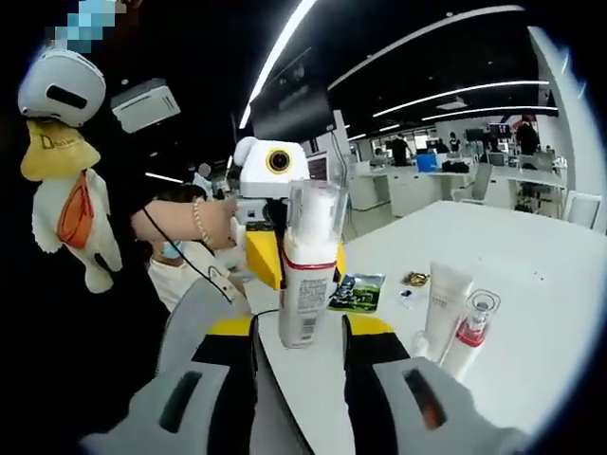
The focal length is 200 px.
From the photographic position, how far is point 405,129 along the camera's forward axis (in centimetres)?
463.6

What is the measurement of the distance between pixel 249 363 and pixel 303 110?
77.2 centimetres

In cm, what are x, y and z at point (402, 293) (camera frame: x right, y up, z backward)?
(24.2, -15.7, -41.4)

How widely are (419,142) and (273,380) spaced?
20.028 ft

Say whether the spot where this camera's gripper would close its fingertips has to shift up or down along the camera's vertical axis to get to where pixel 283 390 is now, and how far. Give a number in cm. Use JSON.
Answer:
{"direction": "down", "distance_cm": 21.4}

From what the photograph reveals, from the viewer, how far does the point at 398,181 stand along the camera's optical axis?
2.74 metres

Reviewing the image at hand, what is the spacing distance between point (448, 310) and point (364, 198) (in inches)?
150.23

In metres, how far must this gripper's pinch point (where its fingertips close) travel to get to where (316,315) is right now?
0.009

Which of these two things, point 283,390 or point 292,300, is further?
point 283,390

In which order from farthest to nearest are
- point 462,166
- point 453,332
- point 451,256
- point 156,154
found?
point 156,154 > point 462,166 > point 451,256 > point 453,332

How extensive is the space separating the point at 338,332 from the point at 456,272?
0.27 m

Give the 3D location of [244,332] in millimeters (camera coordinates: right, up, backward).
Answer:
(-28, -52, -88)

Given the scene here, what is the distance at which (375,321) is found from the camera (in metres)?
0.09

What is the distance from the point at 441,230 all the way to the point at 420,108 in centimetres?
560.7

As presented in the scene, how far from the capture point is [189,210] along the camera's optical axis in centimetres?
29.7

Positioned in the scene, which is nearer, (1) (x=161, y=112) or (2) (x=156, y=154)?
(1) (x=161, y=112)

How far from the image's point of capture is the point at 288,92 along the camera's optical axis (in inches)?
27.06

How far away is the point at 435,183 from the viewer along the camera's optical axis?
2251mm

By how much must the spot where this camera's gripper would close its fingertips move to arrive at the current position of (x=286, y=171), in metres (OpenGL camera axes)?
(-0.026, 0.116, -0.081)

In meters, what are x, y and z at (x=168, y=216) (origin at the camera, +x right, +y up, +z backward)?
(-0.230, 0.019, -0.293)

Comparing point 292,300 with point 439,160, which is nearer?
point 292,300

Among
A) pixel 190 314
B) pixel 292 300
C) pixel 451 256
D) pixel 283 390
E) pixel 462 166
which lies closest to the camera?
pixel 292 300

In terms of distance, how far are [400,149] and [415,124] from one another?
144.1 centimetres

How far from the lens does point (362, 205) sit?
3830 millimetres

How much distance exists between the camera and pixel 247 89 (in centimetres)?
269.6

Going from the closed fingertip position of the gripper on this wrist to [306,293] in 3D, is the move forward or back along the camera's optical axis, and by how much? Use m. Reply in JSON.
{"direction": "back", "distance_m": 0.018}

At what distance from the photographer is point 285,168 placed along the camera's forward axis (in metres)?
0.21
